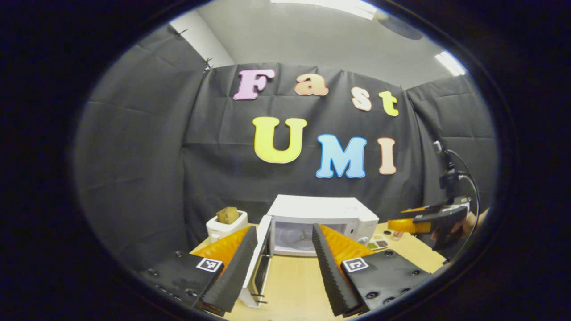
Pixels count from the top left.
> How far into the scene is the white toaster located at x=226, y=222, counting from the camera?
539 mm
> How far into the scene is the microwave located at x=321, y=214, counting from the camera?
489 mm
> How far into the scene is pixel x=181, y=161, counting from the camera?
775 mm
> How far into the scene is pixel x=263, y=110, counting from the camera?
919 mm
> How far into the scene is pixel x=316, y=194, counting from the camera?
893 mm
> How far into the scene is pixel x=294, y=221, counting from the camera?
465 mm
